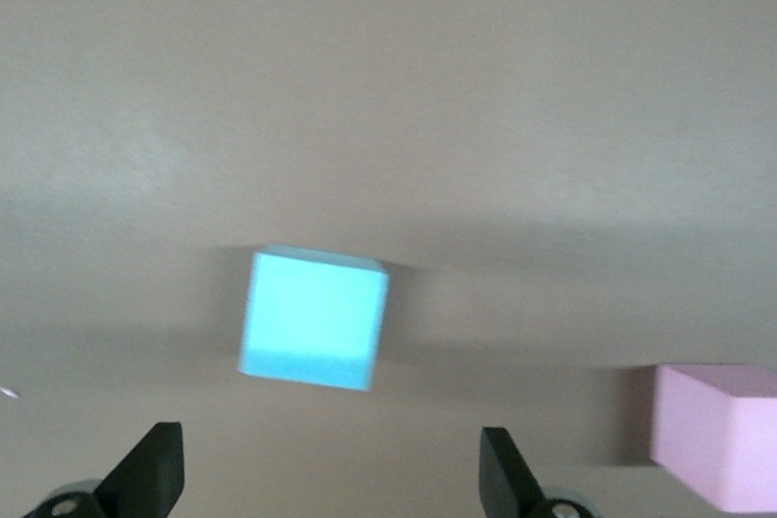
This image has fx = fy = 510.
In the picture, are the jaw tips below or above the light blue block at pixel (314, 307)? below
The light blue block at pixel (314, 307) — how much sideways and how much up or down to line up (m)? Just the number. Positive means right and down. (-0.013, -0.034)
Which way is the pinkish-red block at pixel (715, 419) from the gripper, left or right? right
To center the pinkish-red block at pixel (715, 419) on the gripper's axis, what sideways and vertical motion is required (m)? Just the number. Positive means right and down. (0.198, 0.031)
